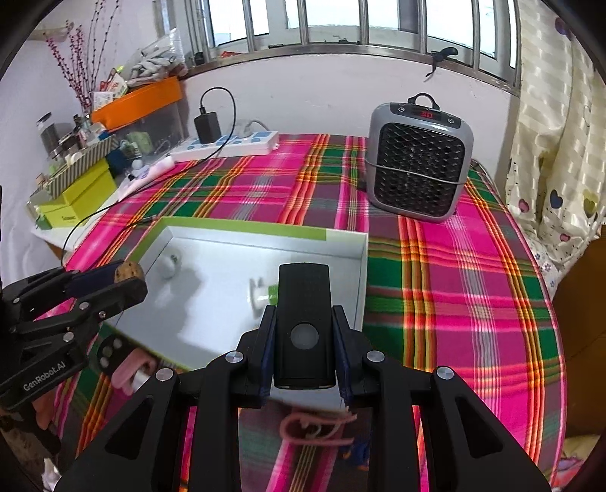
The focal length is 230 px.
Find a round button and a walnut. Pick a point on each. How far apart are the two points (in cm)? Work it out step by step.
Round button: at (305, 337), depth ≈ 10.1 cm
Walnut: at (129, 271), depth ≈ 13.0 cm
Gap in the image plane ≈ 12.4 cm
Depth gap = 13.0 - 10.1 = 2.9 cm
Total distance = sqrt(gap in the image plane^2 + depth gap^2) = sqrt(12.4^2 + 2.9^2) = 12.7 cm
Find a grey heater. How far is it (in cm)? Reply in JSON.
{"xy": [419, 159], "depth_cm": 20.5}
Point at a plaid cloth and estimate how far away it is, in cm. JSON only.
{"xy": [455, 284], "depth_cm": 19.7}
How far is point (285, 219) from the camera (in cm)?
27.4
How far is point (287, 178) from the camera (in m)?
0.339
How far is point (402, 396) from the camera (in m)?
0.056
